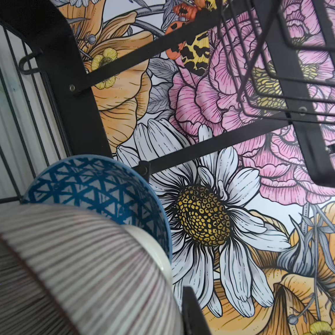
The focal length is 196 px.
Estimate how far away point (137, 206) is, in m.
0.173
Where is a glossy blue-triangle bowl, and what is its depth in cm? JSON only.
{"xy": [102, 187], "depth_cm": 17.2}
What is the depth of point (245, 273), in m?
0.315
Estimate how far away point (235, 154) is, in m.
0.307
